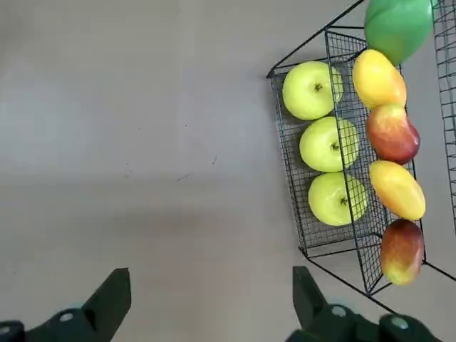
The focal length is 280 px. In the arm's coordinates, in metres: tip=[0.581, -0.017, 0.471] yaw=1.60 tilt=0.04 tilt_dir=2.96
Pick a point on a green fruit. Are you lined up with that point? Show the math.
Green fruit: at (397, 25)
Spot straight below the gripper: (224, 182)
Offset right in the picture ~ 0.216 m
Offset up in the picture ~ 0.217 m
Picture right, in the arm's axes = (cos(yaw), sin(yaw)) = (cos(1.60), sin(1.60)) = (-0.029, 1.000)
Picture up, in the arm's axes = (-sin(yaw), cos(yaw)) = (-1.000, -0.029)
Move = offset right * picture right + offset up * picture up = 0.216 * (-0.029, 1.000) + 0.217 * (-1.000, -0.029) = (-0.223, 0.210) m
Goal = tip + move = (0.581, -0.017) + (-0.223, 0.210) = (0.358, 0.193) m
Length of the move = sqrt((-0.223)**2 + 0.210**2) = 0.306 m
Lined up (within 0.02 m)? 0.306 >= 0.02, so no
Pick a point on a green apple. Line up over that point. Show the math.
Green apple: at (320, 149)
Spot straight below the gripper: (224, 182)
Offset right in the picture ~ 0.180 m
Offset up in the picture ~ 0.069 m
Picture right, in the arm's axes = (cos(yaw), sin(yaw)) = (cos(1.60), sin(1.60)) = (-0.029, 1.000)
Picture up, in the arm's axes = (-sin(yaw), cos(yaw)) = (-1.000, -0.029)
Move = offset right * picture right + offset up * picture up = 0.180 * (-0.029, 1.000) + 0.069 * (-1.000, -0.029) = (-0.074, 0.178) m
Goal = tip + move = (0.581, -0.017) + (-0.074, 0.178) = (0.507, 0.161) m
Length of the move = sqrt((-0.074)**2 + 0.178**2) = 0.193 m
Lined up already (within 0.02 m)? 0.193 >= 0.02, so no
